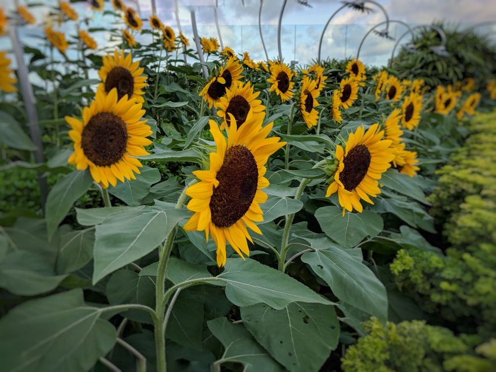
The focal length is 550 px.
From the viewpoint of this photo, the sunflower at [233, 187] is 63.1 centimeters away.
Between the broad heart-shaped leaf at [264, 285] and pixel [299, 76], the one closer to the camera is the broad heart-shaped leaf at [264, 285].
The z-distance from the camera to the dark brown flower center at [234, 186] is 63.2 centimeters.
Between the broad heart-shaped leaf at [264, 285] and the dark brown flower center at [234, 186], the distance is 14.8 centimeters.
Seen from the camera, of pixel [288, 161] and pixel [345, 283] the further one is pixel [288, 161].
From where the picture was taken, pixel [284, 123] is about 101.4 centimeters away.
